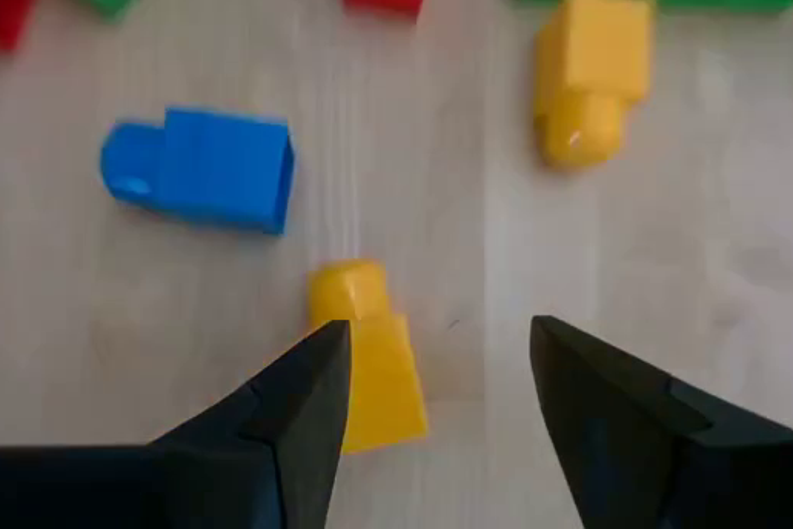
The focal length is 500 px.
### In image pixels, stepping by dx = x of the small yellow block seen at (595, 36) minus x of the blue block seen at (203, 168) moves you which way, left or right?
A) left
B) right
B) right

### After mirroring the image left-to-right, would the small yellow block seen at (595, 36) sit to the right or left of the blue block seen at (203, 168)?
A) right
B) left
B) left

